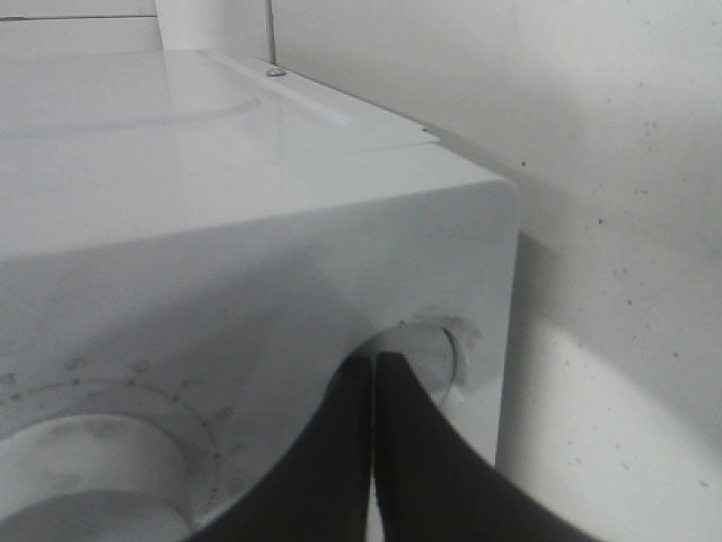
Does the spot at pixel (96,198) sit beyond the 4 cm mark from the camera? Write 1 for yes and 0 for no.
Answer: 1
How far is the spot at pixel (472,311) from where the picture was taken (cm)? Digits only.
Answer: 12.1
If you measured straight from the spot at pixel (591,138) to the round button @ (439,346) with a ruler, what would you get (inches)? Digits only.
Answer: 2.1
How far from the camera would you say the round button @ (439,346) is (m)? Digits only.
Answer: 0.120
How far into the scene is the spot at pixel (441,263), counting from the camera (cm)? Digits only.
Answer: 11.3
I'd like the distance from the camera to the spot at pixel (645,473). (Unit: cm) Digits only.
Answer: 12.1
